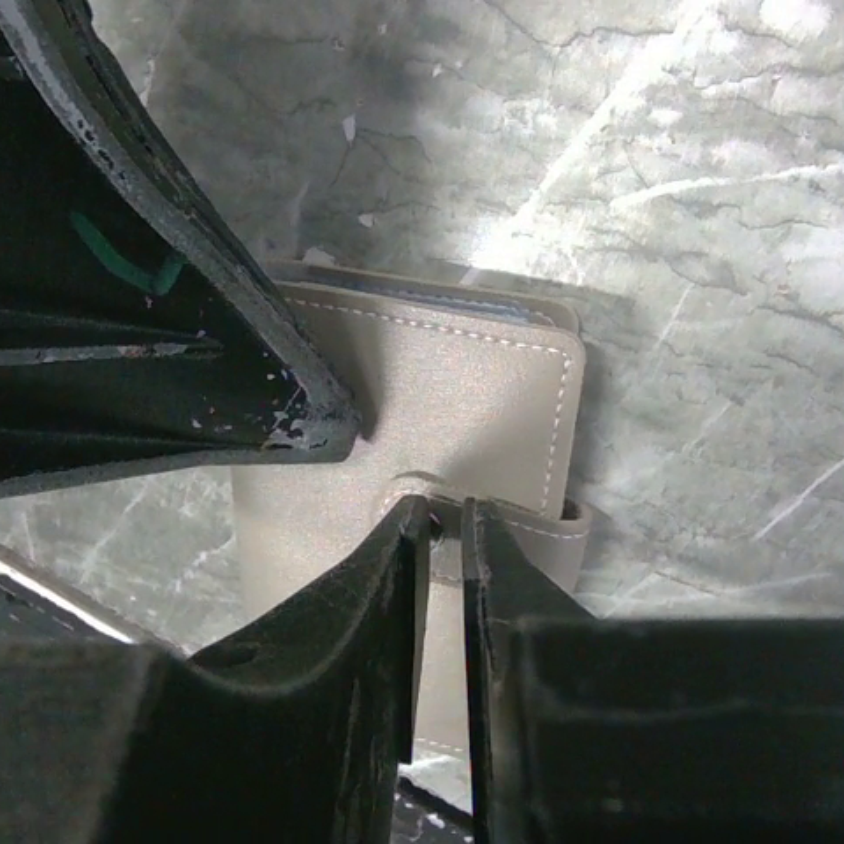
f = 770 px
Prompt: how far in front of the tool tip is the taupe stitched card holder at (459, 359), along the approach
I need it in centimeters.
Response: 1.8 centimeters

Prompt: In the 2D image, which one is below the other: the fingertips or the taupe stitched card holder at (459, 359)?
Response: the fingertips

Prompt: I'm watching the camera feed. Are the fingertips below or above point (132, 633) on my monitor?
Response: above

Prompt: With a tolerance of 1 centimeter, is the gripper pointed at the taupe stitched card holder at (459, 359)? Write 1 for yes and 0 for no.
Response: 0

